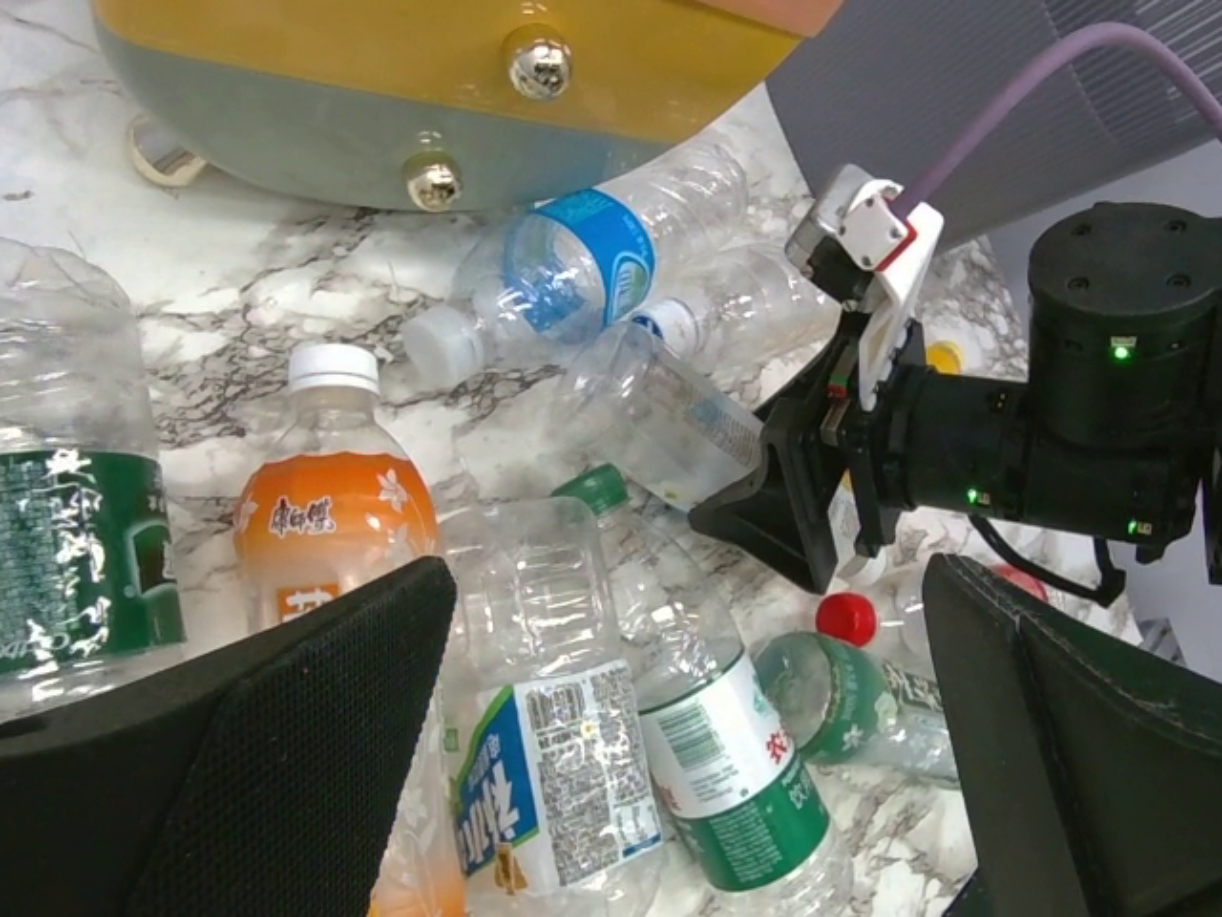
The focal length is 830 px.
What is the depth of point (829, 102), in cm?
58.2
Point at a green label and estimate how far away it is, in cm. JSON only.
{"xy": [41, 539], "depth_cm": 20.7}
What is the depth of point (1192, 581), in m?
0.819
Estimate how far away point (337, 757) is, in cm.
10.5
